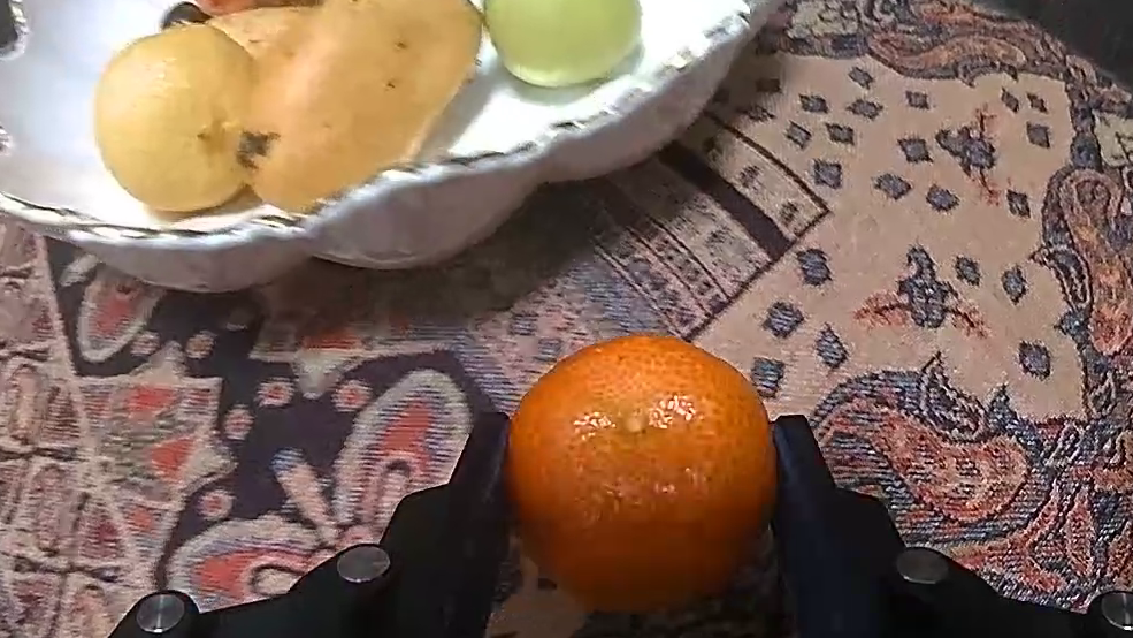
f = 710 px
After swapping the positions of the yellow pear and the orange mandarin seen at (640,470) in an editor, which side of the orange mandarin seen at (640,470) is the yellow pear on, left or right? right
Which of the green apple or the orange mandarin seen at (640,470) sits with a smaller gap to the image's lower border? the orange mandarin
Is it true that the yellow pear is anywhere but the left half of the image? no
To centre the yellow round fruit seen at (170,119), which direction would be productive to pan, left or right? left
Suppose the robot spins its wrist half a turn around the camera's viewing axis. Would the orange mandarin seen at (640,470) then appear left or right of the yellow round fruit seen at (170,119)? left
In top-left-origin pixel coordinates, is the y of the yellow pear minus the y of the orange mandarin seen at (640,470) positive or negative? negative
